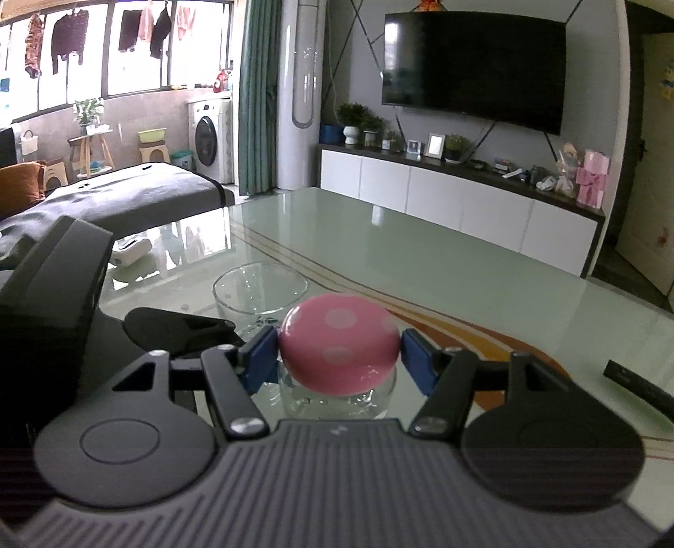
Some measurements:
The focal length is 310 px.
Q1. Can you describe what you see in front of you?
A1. My gripper is holding a pink, spotted, rounded object over a glossy table with clear glassware on it, in a living room with a sofa, a long white cabinet and potted plants.

Q2. Which is farther away in this picture, the spot at (507, 345) or the glossy living-room table at (421, 253)?
A2. The glossy living-room table at (421, 253).

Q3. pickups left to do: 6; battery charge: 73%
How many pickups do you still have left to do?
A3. 6 pickups.

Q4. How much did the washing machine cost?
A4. I can't tell its price from the picture.

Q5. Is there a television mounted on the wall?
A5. Yes, there is.

